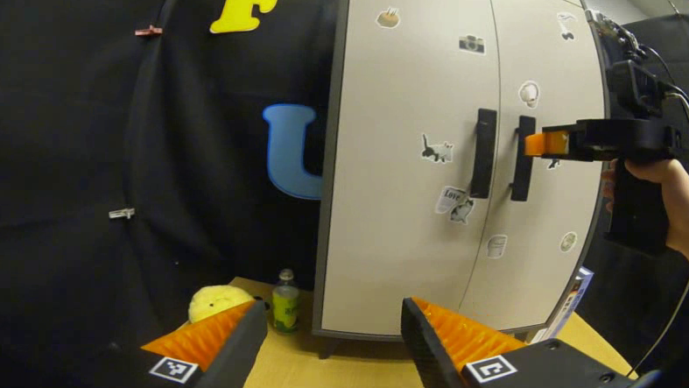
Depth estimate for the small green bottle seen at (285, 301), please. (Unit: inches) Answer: 24.5 inches.
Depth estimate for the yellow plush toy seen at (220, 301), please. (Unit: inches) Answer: 22.9 inches.
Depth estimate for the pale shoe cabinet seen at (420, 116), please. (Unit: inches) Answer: 15.7 inches.
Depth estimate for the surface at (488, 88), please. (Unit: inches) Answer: 14.9 inches.
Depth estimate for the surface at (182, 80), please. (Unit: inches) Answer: 28.5 inches.
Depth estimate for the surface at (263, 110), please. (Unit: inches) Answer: 30.5 inches.
